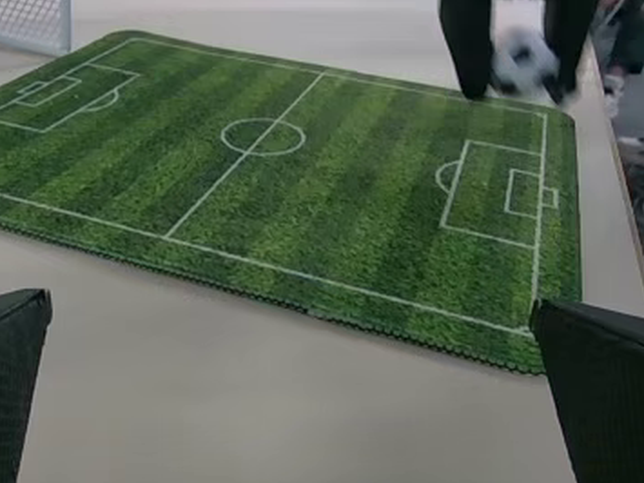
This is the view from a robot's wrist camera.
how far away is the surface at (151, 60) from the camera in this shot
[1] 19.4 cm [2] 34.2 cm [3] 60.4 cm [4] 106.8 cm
[2] 34.2 cm
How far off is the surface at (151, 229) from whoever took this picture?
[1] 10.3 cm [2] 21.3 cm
[2] 21.3 cm
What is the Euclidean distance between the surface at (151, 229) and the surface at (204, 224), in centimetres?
1.7 cm
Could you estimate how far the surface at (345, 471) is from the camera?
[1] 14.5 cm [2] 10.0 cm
[1] 14.5 cm
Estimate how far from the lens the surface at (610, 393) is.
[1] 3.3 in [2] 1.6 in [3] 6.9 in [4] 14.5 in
[1] 3.3 in
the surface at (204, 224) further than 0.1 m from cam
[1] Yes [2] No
[1] Yes
